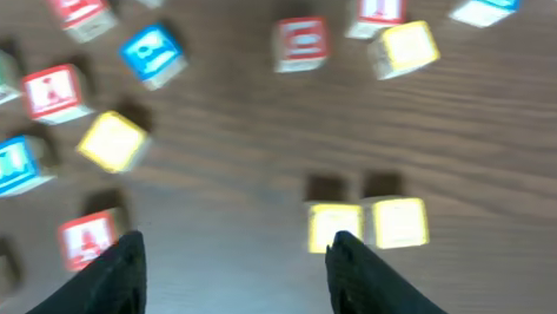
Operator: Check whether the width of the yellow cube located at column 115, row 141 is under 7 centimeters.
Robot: Yes
